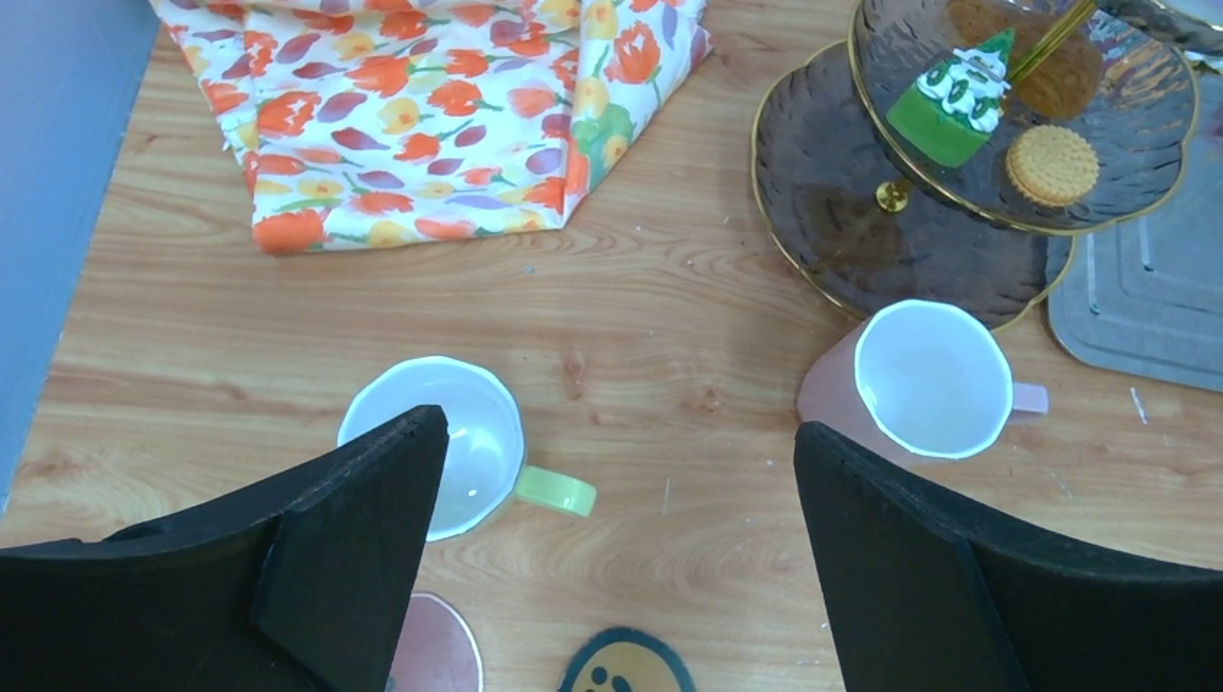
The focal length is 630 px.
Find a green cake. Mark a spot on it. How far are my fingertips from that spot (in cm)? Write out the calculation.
Where the fingertips would meet: pixel (619, 429), depth ≈ 14.9 cm
Green cake: pixel (945, 116), depth ≈ 31.0 cm
Ahead = object depth - fingertip depth = 31.0 - 14.9 = 16.1 cm
Right of the fingertips ≈ 16.3 cm
Down from the fingertips ≈ -13.7 cm
Straight-line distance = √(ahead² + right² + down²) = √(16.1² + 16.3² + (-13.7)²) = 26.7 cm
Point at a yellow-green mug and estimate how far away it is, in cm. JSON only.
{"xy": [447, 381], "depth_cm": 30.1}
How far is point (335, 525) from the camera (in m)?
0.093
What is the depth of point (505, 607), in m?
0.366
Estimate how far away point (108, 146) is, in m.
0.424
